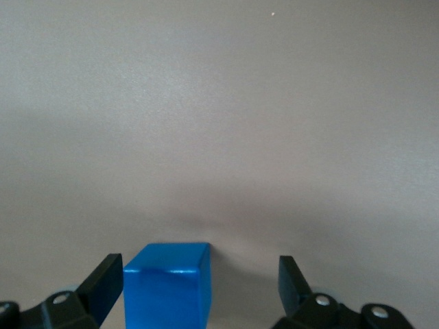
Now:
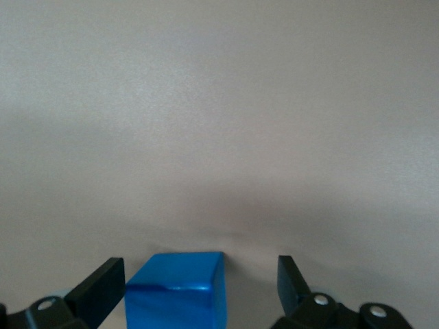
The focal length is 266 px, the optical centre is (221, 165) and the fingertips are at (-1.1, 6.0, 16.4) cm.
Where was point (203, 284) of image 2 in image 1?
[191, 268]
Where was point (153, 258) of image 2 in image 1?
[147, 247]
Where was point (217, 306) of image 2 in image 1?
[203, 287]
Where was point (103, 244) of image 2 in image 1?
[103, 233]
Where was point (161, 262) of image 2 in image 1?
[154, 250]
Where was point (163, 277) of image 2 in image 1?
[156, 262]
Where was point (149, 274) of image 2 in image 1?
[144, 260]
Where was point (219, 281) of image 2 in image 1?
[205, 267]
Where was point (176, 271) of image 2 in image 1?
[166, 257]
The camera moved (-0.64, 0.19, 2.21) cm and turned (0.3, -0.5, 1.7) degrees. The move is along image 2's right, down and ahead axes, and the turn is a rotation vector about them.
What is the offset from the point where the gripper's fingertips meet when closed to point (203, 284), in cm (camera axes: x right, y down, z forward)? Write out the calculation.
In image 1: (191, 268)
Lens distortion: small
With the camera's turn undone = (191, 268) rotated by (-0.3, 0.5, -1.7) degrees = (196, 270)
Disparity in y = 270 - 284 = -14 px
Pixels from centre = 270 - 165 = 105 px
Depth = (focal length * move down - pixels from centre * move ahead) / disparity = (266 * 0.19 - 105 * 2.21) / (-14) = (50.54 - 232.05) / (-14) = -181.51 / (-14) = 13.0 cm
Right of the camera = (x - centre x) * depth / focal length = (203 - 221) * 13.0 / 266 = -0.9 cm
Down from the camera = (y - centre y) * depth / focal length = (284 - 165) * 13.0 / 266 = 5.8 cm
From the fingertips = (right, down, depth) - fingertips = (-0.9, 5.8, 13.0) - (-1.1, 6.0, 16.4) = (0.2, -0.2, -3.4) cm
Between the fingers? maybe
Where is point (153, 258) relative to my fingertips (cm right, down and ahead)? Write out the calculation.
In image 1: (147, 247)
Lens distortion: small
With the camera's turn undone = (147, 247) rotated by (-0.3, 0.5, -1.7) degrees = (152, 250)
Disparity in y = 250 - 258 = -8 px, too small to triangulate
Depth by eye: about 17.8 cm
Right of the camera = (x - centre x) * depth / focal length = (153 - 221) * 17.8 / 266 = -4.6 cm
Down from the camera = (y - centre y) * depth / focal length = (258 - 165) * 17.8 / 266 = 6.2 cm
From the fingertips = (right, down, depth) - fingertips = (-4.6, 6.2, 17.8) - (-1.1, 6.0, 16.4) = (-3.5, 0.2, 1.4) cm
Between the fingers? maybe
